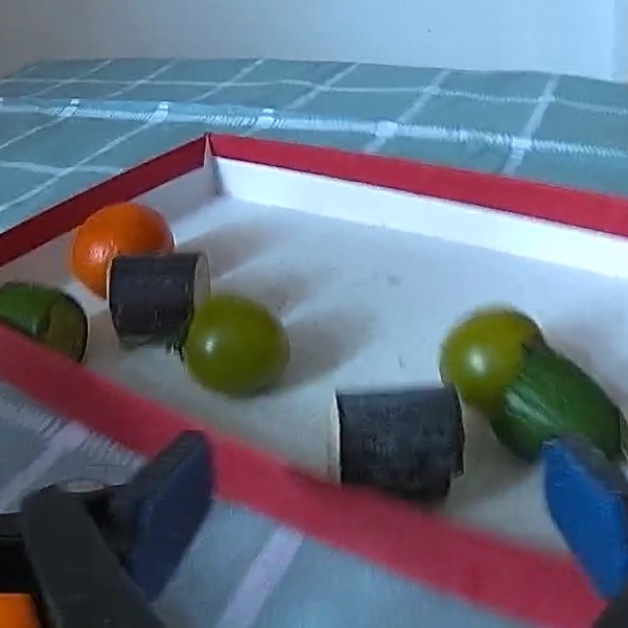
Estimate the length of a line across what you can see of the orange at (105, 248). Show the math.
Real size ≈ 4.3 cm
Endpoints: (72, 272), (159, 213)
Size in pixels = sqrt((159 - 72)^2 + (272 - 213)^2) = 105 px
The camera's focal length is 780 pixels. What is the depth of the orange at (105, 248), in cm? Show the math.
Distance from the camera = focal length * real size / size in pixels = 780 * 4.3 / 105 = 31.9 cm
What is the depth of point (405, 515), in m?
0.167
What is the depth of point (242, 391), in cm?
25.0
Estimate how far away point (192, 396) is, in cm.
25.6
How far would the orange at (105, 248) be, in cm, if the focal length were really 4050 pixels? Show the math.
Distance from the camera = focal length * real size / size in pixels = 4050 * 4.3 / 105 = 165.9 cm
